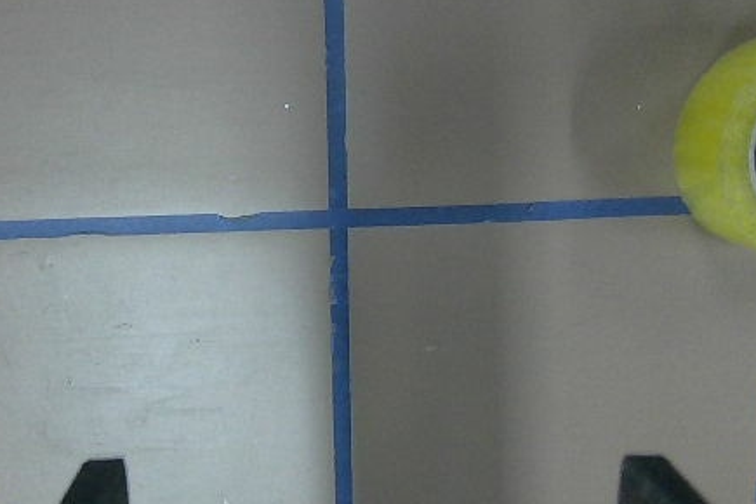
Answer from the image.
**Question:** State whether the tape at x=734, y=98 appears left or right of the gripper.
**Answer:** Right for the tape at x=734, y=98.

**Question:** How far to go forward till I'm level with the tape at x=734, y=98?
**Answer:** It's 23.2cm.

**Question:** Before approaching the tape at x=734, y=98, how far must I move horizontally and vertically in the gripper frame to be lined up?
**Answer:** Move 17.4cm right and 7.5cm up.

